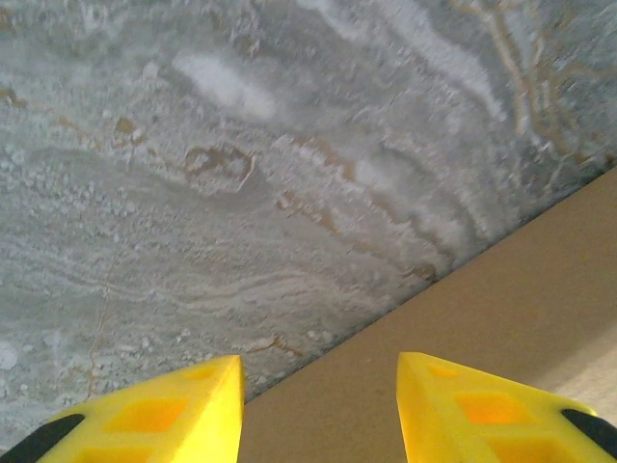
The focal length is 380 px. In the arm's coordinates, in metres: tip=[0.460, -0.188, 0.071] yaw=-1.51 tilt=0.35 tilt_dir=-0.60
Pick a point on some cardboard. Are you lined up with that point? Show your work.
Cardboard: pixel (525, 313)
Spot straight below the gripper: (289, 305)
Offset right in the picture ≈ 0.074 m
Offset up in the picture ≈ 0.002 m
Picture right, in the arm's axes = (cos(yaw), sin(yaw)) = (cos(-1.51), sin(-1.51)) = (0.061, -0.998)
Picture up, in the arm's axes = (-sin(yaw), cos(yaw)) = (0.998, 0.061)
Move = offset right · picture right + offset up · picture up = 0.074 · (0.061, -0.998) + 0.002 · (0.998, 0.061) = (0.007, -0.074) m
New position = tip + move = (0.460, -0.188) + (0.007, -0.074) = (0.467, -0.262) m
Distance to move = √(0.007² + (-0.074)²) = 0.074 m
Lined up (within 0.02 m)? 0.074 ≥ 0.02, so no
